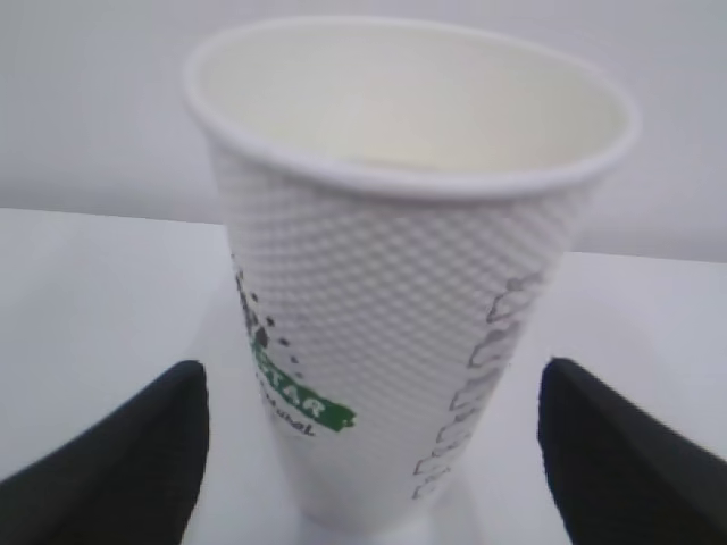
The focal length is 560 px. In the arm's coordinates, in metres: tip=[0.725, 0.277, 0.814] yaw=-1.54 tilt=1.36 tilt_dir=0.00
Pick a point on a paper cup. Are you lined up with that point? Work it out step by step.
Paper cup: at (398, 285)
Going straight down, the gripper lands at: (358, 484)
Error right in the image: about -0.001 m
Error up in the image: about -0.016 m (measured parallel to the ground, though from here the point appears above the landing spot)
Image right, in the arm's axes = (cos(yaw), sin(yaw)) = (cos(-1.54), sin(-1.54)) = (0.031, -1.000)
Image up, in the arm's axes = (-sin(yaw), cos(yaw)) = (1.000, 0.031)
Move = error right * image right + error up * image up = -0.001 * (0.031, -1.000) + (-0.016) * (1.000, 0.031) = (-0.016, 0.001) m
New position = tip + move = (0.725, 0.277) + (-0.016, 0.001) = (0.709, 0.278) m
Distance to move = sqrt((-0.016)^2 + 0.001^2) = 0.016 m
Lined up (within 0.02 m)? 0.016 < 0.02, so yes
